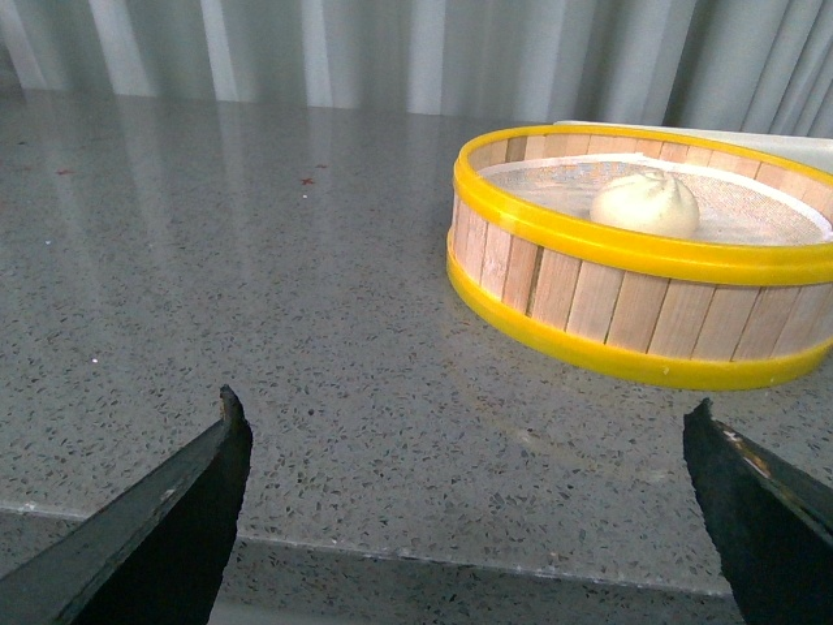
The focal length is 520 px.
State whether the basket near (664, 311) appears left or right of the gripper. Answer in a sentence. To grasp the basket near (664, 311), the jaws have to slide right.
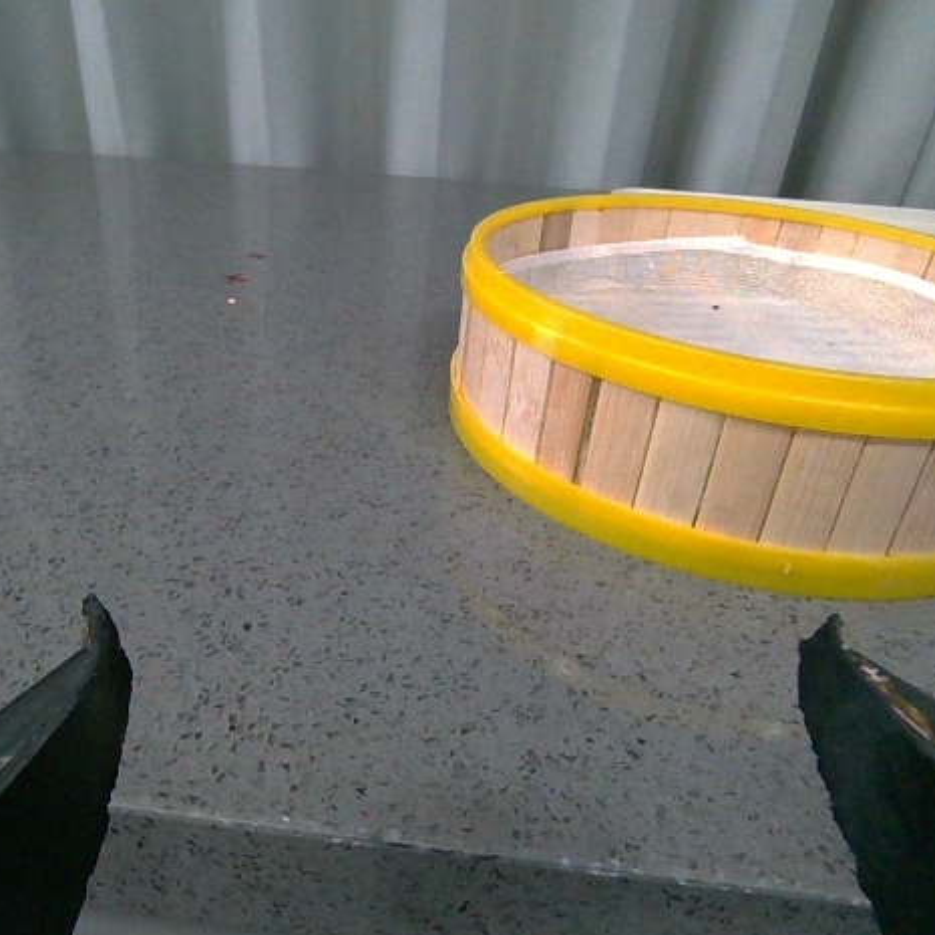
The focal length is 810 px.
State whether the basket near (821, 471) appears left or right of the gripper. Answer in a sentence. To grasp the basket near (821, 471), the jaws have to slide right.
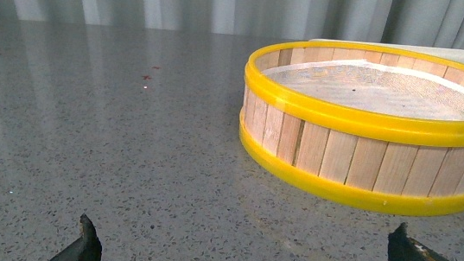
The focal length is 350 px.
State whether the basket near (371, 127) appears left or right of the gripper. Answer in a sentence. To grasp the basket near (371, 127), the jaws have to slide right.
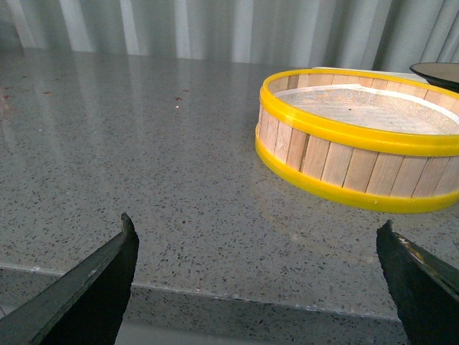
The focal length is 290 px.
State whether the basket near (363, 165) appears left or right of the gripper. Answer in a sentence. To grasp the basket near (363, 165), the jaws have to slide right.
